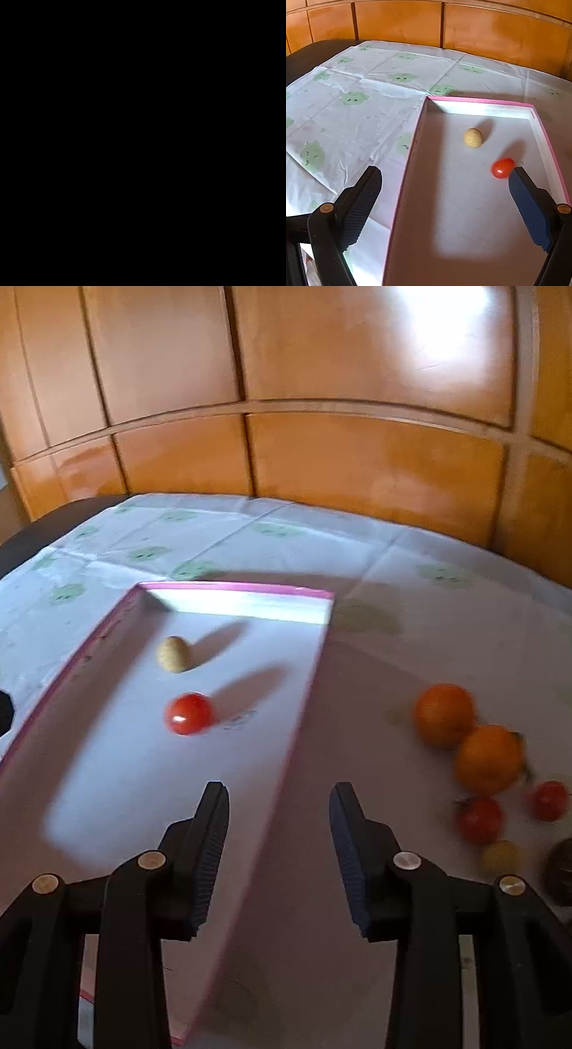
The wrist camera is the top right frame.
Operator: Depth check: which is nearer the camera, the pale yellow round fruit located at x=473, y=137 or the red tomato located at x=503, y=168?
Robot: the red tomato
Operator: width of the pale yellow round fruit located at x=473, y=137 in inches?
Robot: approx. 1.0 inches
